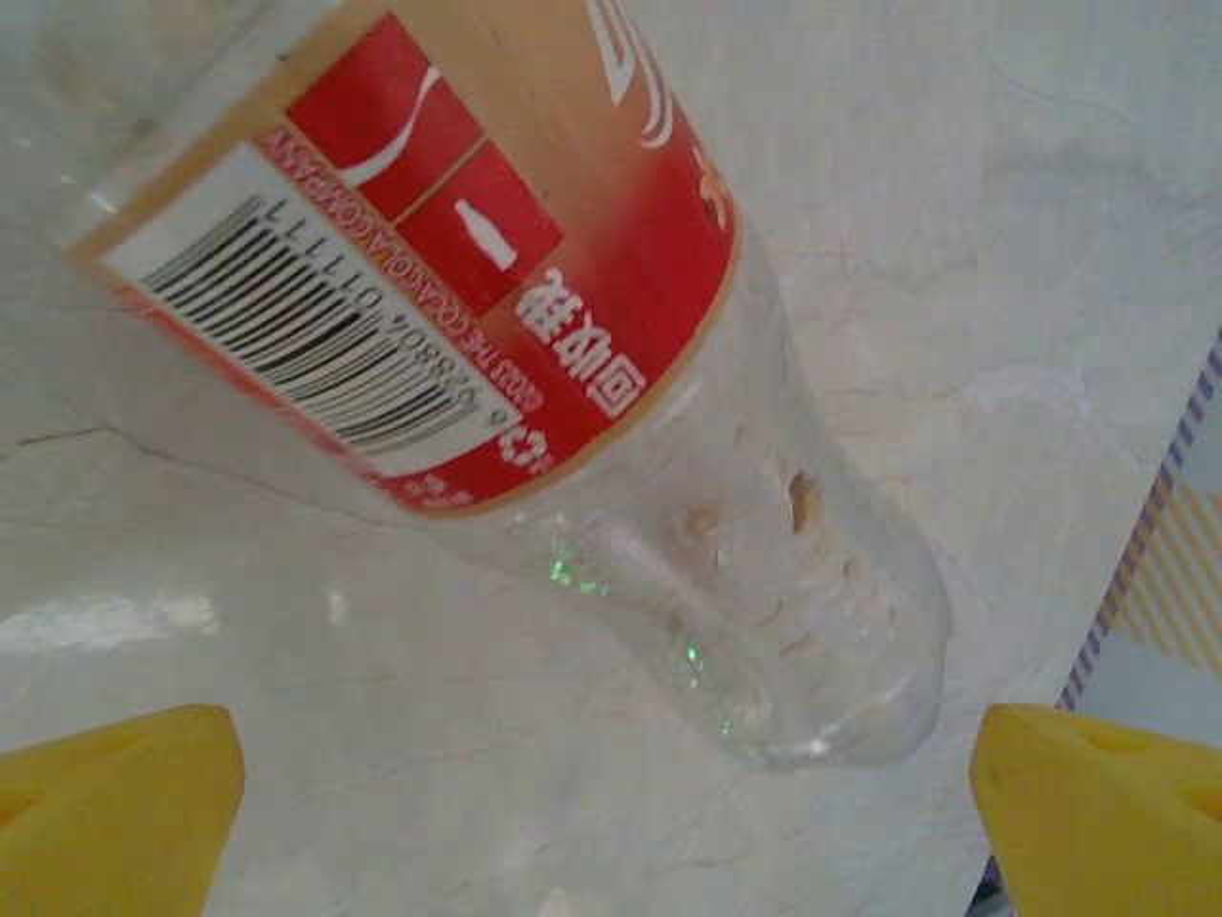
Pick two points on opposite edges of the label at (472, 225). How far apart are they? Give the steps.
Actual size ≈ 5.2 cm
Edges: (275, 408), (653, 59)
Apparent size = √((653 - 275)² + (408 - 59)²) = 514 px
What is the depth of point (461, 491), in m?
0.082
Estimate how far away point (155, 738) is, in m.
0.079
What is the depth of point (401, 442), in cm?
7.6
